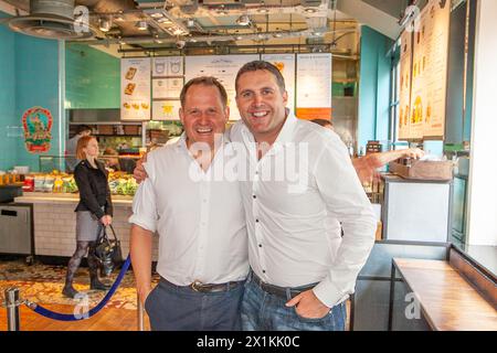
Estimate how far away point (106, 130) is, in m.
10.094
